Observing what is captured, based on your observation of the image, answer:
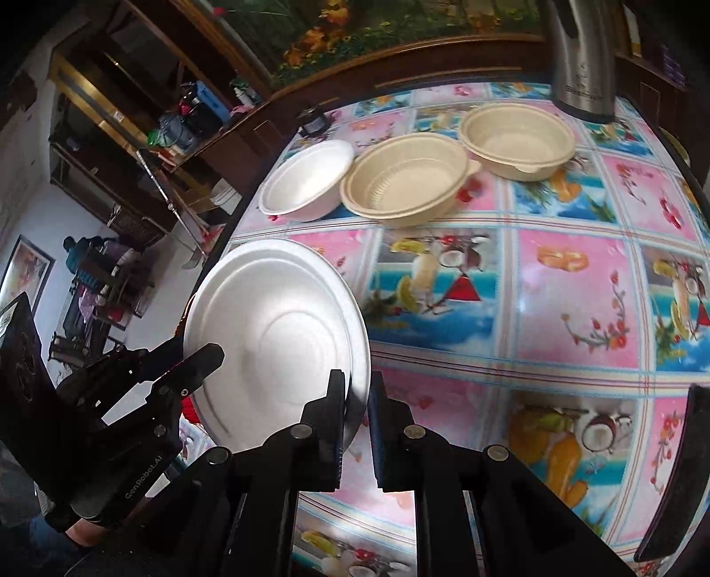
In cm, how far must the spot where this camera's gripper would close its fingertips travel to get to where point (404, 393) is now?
10.3

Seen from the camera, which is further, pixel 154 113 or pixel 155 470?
pixel 154 113

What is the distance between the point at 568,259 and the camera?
18.9 centimetres

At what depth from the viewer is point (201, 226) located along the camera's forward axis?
217.3 cm

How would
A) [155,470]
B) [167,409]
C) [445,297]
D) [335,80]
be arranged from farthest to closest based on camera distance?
[335,80] → [445,297] → [167,409] → [155,470]

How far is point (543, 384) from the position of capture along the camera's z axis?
0.543 ft

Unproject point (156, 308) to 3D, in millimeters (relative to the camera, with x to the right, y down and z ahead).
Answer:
(-1979, 23, 2262)

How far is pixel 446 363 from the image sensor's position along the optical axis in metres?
0.21

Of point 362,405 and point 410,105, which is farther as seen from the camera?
point 410,105

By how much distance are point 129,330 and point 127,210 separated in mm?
1598

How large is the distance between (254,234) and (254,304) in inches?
11.36

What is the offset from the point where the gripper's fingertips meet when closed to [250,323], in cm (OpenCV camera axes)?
(-7.3, -2.4, 5.6)

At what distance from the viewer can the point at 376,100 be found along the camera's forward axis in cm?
46.8

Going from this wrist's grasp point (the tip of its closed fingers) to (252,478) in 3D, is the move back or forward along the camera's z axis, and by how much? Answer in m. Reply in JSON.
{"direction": "back", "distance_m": 0.070}

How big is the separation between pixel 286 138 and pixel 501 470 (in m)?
0.73

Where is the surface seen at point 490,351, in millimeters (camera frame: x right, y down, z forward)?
(112, 36, 197)

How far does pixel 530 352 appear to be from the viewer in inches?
7.10

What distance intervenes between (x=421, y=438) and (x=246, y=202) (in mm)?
544

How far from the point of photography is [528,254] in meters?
0.21

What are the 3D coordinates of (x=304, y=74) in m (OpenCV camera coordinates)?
(-0.228, -1.139, 0.965)

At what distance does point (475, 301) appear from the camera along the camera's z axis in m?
0.22

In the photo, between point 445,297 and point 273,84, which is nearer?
point 445,297

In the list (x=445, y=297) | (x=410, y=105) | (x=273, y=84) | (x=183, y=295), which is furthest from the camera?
(x=183, y=295)

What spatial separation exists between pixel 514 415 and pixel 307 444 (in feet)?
0.56

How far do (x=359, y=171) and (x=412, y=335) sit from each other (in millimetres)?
209

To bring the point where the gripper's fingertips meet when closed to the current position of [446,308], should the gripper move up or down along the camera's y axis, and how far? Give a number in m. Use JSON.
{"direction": "up", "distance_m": 0.035}

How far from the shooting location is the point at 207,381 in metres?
0.17
